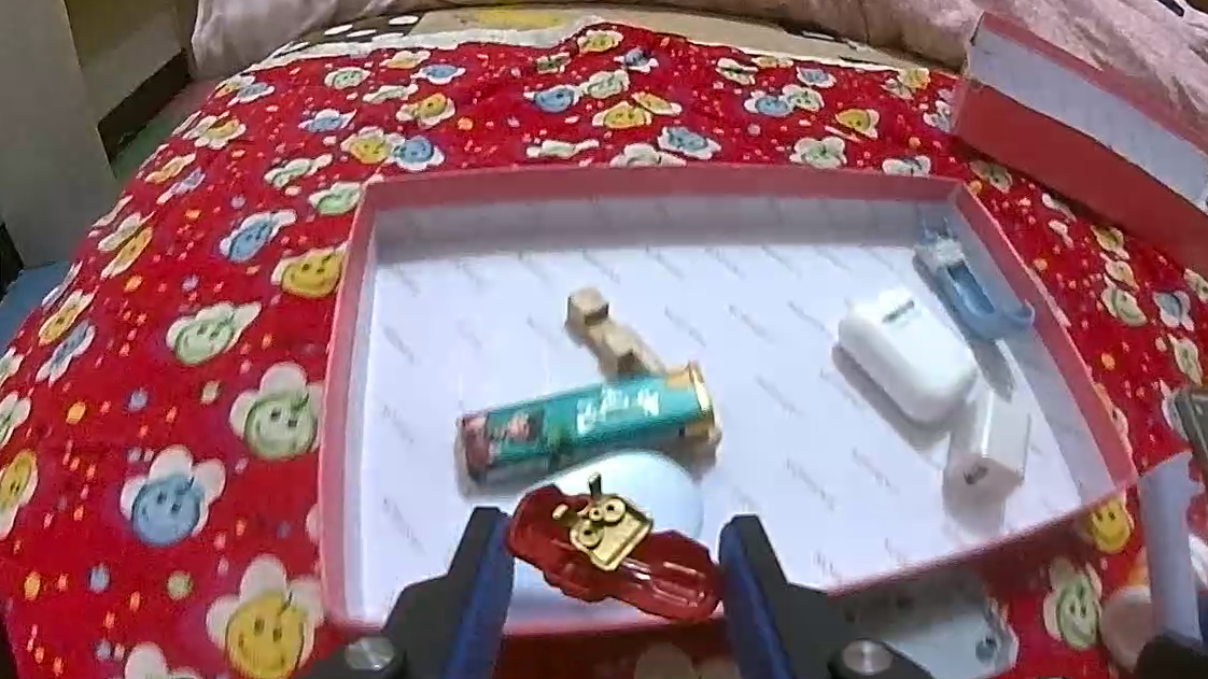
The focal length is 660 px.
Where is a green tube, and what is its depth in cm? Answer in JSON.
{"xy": [585, 428], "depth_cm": 20.1}
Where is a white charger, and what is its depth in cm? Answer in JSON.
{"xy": [988, 455], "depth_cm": 20.2}
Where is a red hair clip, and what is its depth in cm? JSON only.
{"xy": [612, 560], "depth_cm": 11.2}
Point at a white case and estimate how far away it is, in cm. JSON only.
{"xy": [908, 353], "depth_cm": 22.8}
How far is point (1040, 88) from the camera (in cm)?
46.2
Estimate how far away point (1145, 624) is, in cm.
16.4
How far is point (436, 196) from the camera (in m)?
0.25
